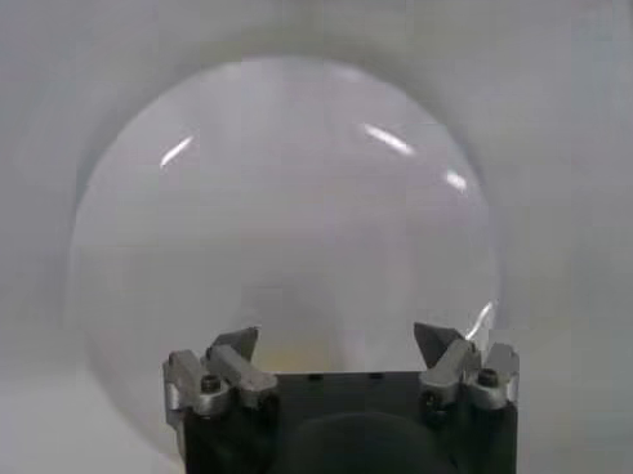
checking depth order, pixel column 96, row 378 or pixel column 268, row 160 nearer the camera? Reply in plain English.
Answer: The nearer one is pixel column 96, row 378.
What distance is there between the plate located at column 286, row 219 and pixel column 397, row 290, in m? Roughly is fine. Reply in plain English.
Answer: Just about 0.11 m.
Depth estimate for the plate located at column 286, row 219, please. Give it in m. Roughly is fine. Reply in plain English.
Answer: About 0.34 m.
